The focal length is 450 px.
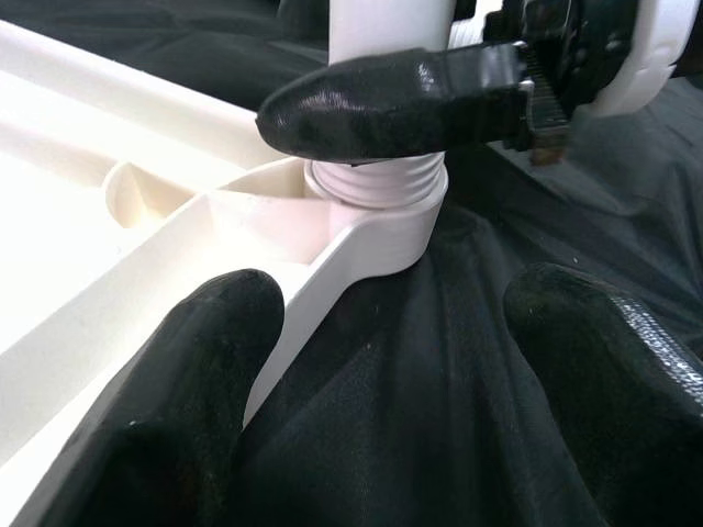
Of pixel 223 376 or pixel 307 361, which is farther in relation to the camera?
pixel 307 361

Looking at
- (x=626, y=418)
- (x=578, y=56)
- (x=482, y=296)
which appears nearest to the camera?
(x=626, y=418)

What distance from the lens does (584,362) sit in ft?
0.236

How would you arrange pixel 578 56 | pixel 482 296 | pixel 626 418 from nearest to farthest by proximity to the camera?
pixel 626 418 < pixel 578 56 < pixel 482 296

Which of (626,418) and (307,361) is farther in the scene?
(307,361)

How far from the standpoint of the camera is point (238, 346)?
7.7 centimetres

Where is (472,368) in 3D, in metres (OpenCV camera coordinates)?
(0.037, 0.033, 0.140)

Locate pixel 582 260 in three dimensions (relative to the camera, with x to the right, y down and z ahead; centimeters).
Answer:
(9.3, -0.1, 18.1)

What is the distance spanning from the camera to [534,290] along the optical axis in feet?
0.286

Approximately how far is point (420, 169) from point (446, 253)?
5.2cm

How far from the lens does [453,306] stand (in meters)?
0.159

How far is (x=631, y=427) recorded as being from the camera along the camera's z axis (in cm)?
6.2

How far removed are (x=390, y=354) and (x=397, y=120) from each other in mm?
74

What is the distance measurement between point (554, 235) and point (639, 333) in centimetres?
13.5

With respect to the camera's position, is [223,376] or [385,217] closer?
[223,376]

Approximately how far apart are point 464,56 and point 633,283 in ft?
0.408

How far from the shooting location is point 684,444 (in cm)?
5.4

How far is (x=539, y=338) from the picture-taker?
0.086m

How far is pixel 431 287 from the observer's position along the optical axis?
0.544 ft

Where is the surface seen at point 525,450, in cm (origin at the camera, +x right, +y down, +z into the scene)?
(4.6, 5.1, 12.1)

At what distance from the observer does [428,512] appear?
0.110 metres

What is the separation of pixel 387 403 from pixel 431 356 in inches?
0.89

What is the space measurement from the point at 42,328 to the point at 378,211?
0.093 meters
